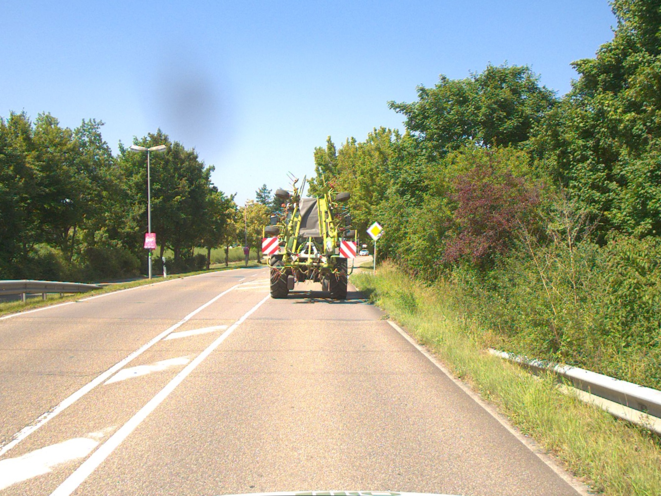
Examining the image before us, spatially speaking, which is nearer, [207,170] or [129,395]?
[129,395]

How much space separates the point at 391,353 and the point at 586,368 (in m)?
3.70

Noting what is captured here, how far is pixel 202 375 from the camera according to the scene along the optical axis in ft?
25.8

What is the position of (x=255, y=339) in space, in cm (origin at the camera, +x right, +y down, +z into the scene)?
(-123, 143, 1094)

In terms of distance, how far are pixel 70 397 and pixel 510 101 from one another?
2464 centimetres

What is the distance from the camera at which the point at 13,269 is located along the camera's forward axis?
28276mm

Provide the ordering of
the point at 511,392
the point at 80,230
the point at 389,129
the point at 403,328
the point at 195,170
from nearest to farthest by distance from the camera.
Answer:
1. the point at 511,392
2. the point at 403,328
3. the point at 80,230
4. the point at 195,170
5. the point at 389,129

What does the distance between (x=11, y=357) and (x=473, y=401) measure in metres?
6.19

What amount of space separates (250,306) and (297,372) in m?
9.31

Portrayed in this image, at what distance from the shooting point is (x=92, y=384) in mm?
7426

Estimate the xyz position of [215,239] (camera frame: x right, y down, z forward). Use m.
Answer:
(-12.47, -0.85, 71.92)

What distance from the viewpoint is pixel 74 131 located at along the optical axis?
40281 mm

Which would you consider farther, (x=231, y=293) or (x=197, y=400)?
(x=231, y=293)

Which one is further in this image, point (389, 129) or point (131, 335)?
point (389, 129)

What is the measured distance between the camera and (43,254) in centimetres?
3456

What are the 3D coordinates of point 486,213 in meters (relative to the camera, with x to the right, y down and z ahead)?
(3.95, -0.83, 17.02)

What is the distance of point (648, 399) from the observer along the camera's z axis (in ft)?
16.6

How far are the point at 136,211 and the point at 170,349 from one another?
40.1 meters

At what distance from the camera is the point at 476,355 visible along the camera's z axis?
330 inches

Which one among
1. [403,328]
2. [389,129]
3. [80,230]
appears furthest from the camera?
[389,129]

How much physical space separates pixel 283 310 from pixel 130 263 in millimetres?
31040

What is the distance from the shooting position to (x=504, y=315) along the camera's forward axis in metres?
9.48

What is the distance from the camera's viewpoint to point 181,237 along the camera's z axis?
6306 centimetres
